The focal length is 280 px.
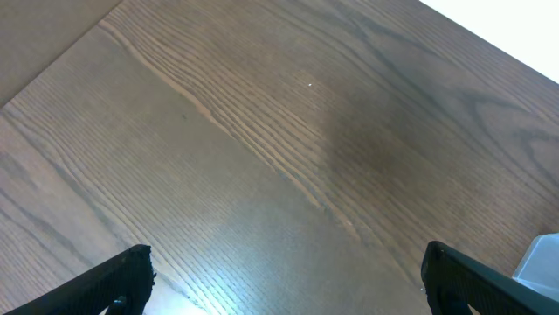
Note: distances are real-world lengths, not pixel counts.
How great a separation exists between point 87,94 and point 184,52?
15.3cm

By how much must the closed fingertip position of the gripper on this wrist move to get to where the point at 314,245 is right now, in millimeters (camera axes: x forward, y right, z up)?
(259, 43, -76)

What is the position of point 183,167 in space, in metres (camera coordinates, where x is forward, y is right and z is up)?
(0.381, -0.131, -0.013)

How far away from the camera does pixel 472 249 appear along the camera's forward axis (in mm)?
351

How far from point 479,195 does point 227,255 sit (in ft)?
1.10

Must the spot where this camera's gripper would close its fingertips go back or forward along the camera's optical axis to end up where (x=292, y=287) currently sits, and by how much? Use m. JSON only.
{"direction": "forward", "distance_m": 0.248}

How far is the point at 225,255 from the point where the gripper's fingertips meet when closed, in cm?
28.1

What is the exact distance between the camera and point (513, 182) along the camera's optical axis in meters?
0.37

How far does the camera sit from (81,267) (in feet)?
1.15

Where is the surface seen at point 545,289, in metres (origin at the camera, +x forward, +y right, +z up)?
(0.328, 0.308, -0.153)

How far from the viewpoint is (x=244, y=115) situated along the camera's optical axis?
15.70 inches

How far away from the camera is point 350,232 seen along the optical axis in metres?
0.36

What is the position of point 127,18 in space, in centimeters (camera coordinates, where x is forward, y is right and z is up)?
(44.1, -24.1, 21.8)

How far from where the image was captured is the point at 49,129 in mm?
396

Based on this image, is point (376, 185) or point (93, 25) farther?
point (93, 25)

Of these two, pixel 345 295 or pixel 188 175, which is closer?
pixel 345 295

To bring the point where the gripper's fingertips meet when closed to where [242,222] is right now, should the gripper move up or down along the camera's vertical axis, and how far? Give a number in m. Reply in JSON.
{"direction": "down", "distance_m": 0.049}

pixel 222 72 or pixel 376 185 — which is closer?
pixel 376 185

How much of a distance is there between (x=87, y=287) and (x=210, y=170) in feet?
1.04

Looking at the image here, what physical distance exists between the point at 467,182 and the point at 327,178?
186 millimetres

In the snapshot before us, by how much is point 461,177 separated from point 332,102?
0.652 feet

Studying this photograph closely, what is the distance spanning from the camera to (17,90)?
16.22 inches

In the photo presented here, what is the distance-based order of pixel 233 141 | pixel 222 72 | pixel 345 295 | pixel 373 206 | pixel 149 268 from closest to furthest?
1. pixel 149 268
2. pixel 345 295
3. pixel 373 206
4. pixel 233 141
5. pixel 222 72

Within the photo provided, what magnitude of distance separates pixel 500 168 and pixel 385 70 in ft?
0.67

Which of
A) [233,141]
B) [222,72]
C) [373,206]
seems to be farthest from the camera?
[222,72]

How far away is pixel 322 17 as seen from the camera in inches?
17.26

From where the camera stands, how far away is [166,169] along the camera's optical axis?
0.38m
